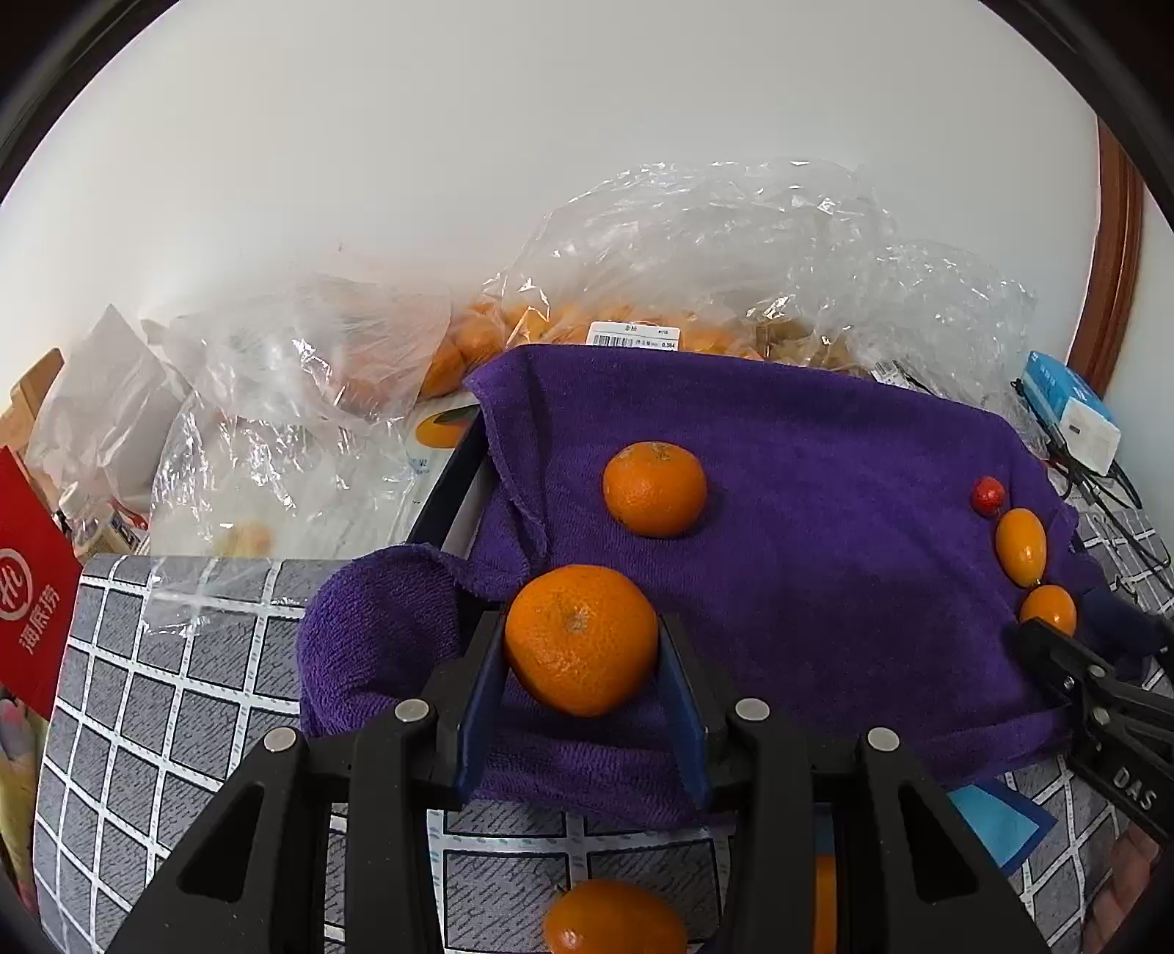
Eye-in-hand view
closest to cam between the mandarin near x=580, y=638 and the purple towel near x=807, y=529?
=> The mandarin is nearer the lens.
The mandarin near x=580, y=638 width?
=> I'd estimate 4 cm.
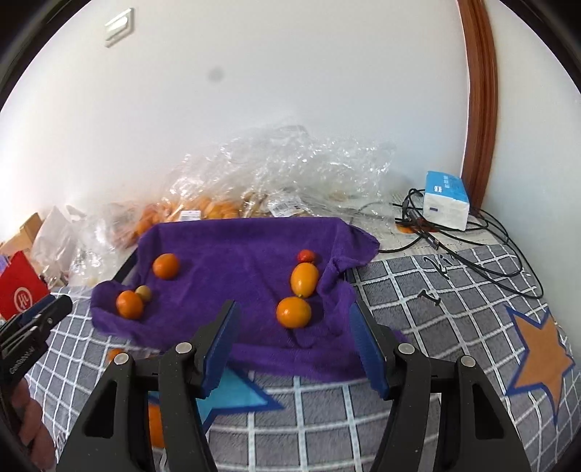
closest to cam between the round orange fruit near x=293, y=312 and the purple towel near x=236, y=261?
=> The round orange fruit is nearer the lens.
